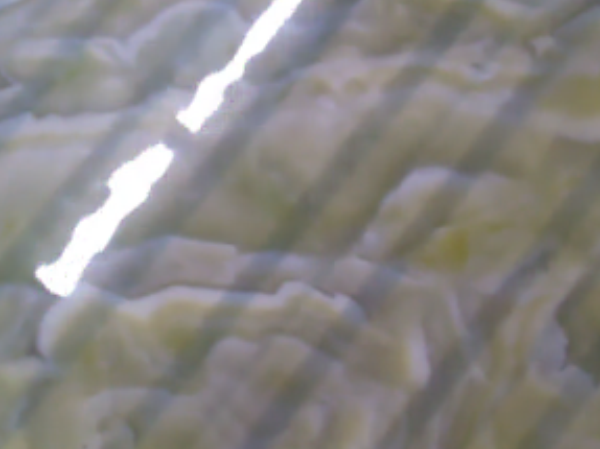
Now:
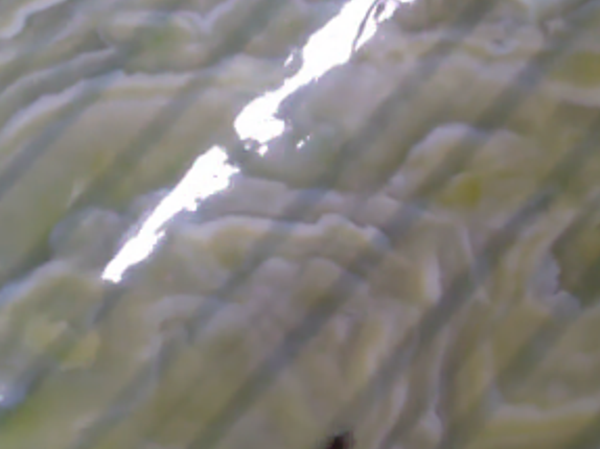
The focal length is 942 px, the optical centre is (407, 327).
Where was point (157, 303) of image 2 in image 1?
[93, 398]
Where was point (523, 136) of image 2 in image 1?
[514, 180]
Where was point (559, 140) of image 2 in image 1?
[556, 184]
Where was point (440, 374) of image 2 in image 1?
out of view
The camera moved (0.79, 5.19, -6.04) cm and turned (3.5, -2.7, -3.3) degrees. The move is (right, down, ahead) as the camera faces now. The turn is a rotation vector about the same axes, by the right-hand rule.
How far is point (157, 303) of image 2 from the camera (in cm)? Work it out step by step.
Match in image 1: (93, 398)
Lens distortion: small
With the camera's turn undone = (93, 398) rotated by (-3.5, 2.7, 3.3) degrees = (135, 438)
Parallax in y = 438 − 303 = 135 px
Pixels from centre = 438 − 327 = 111 px
Depth = (focal length × move down − pixels from centre × move ahead) / parallax = (942 × 5.19 − 111 × (-6.04)) / 135 = (4888.98 − (-670.44)) / 135 = 5559.42 / 135 = 41.2 cm
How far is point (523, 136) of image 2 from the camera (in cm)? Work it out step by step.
Match in image 1: (514, 180)
Lens distortion: small
With the camera's turn undone = (514, 180) rotated by (-3.5, 2.7, 3.3) degrees = (565, 245)
Parallax in y = 245 − 136 = 109 px
Pixels from centre = 245 − 327 = -82 px
Depth = (focal length × move down − pixels from centre × move ahead) / parallax = (942 × 5.19 − (-82) × (-6.04)) / 109 = (4888.98 − 495.28) / 109 = 4393.7 / 109 = 40.3 cm
